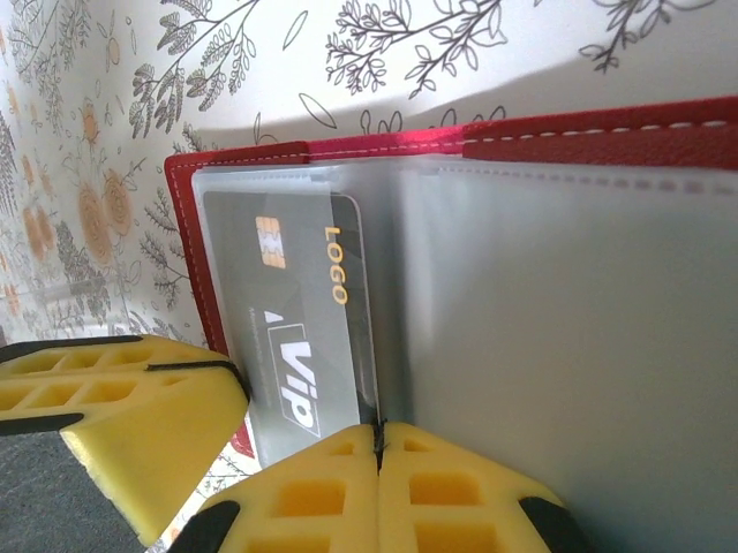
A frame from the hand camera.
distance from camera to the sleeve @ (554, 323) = 5.9 centimeters
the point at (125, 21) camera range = 15.5 centimeters
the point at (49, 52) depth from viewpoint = 21.5 centimeters
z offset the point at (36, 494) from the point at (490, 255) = 2.8 centimeters
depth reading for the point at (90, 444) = 9.3 centimeters
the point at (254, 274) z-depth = 10.0 centimeters
